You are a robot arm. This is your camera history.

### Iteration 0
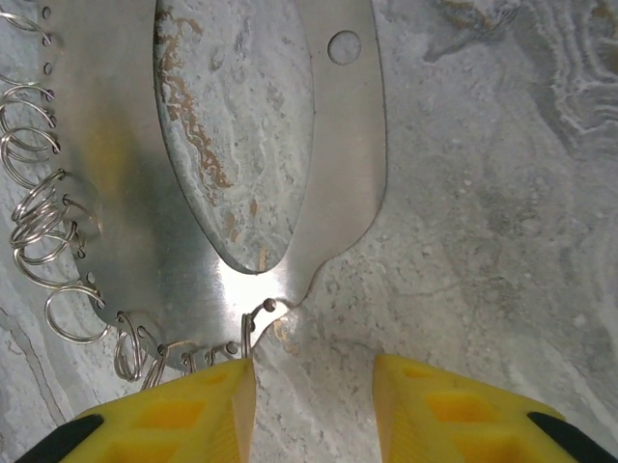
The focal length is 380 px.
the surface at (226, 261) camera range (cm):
11.8

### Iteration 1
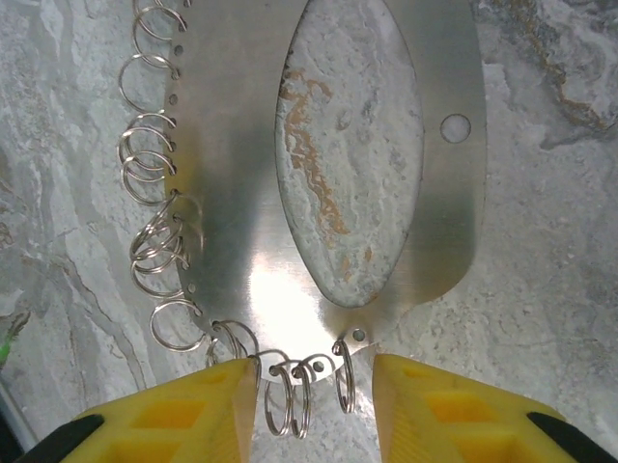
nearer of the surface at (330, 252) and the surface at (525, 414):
surface at (525, 414)
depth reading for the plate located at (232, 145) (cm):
14.7
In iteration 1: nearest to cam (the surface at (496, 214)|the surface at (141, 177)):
surface at (496, 214)
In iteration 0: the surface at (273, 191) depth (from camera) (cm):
11.1
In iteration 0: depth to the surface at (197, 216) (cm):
12.1
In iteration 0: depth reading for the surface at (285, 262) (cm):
11.1
